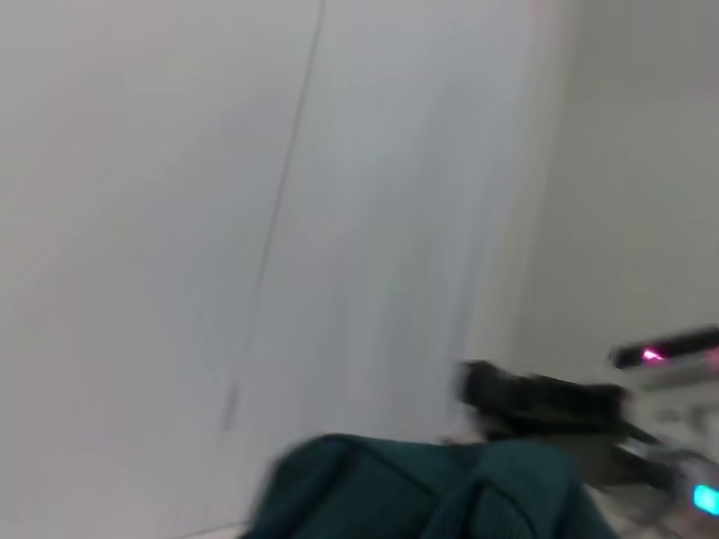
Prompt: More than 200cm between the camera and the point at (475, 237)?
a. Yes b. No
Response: b

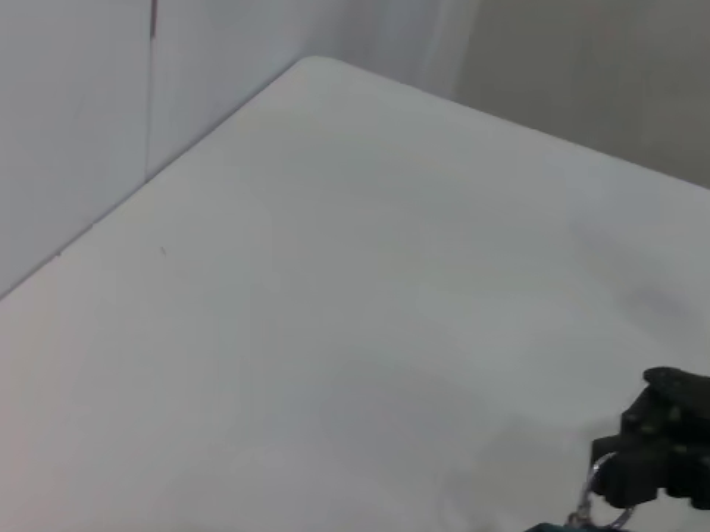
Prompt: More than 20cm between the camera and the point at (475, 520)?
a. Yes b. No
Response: a

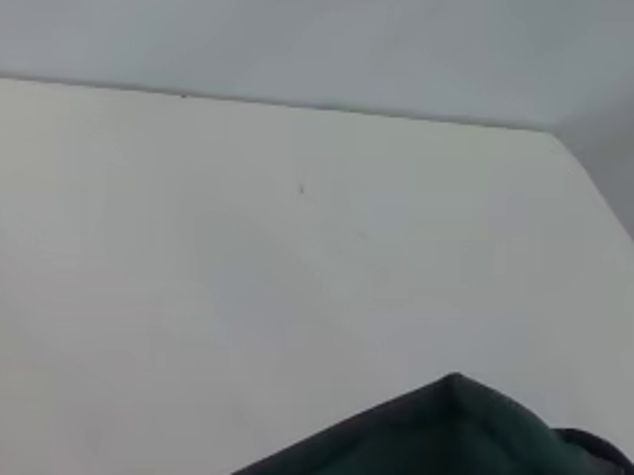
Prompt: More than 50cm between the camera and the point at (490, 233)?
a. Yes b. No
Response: a

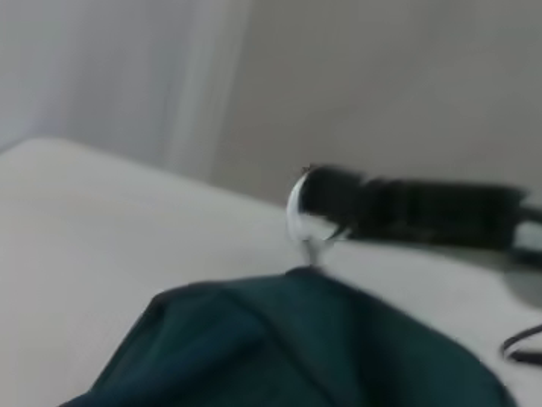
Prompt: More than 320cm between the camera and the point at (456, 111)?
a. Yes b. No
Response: b

